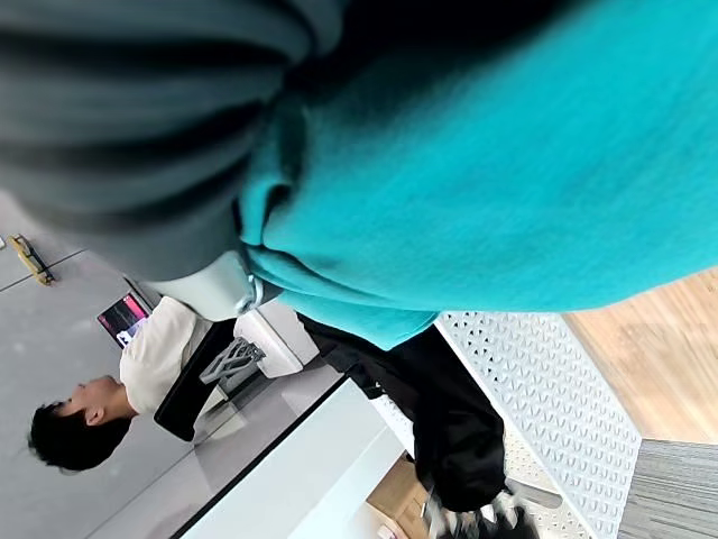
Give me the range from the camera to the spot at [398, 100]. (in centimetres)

5.6 centimetres

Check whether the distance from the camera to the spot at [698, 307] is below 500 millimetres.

Yes

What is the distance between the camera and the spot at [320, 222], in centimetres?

7.4 centimetres

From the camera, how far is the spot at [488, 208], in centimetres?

8.1 centimetres

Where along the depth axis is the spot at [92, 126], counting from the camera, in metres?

0.051 metres

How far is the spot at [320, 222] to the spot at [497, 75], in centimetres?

4.1 centimetres

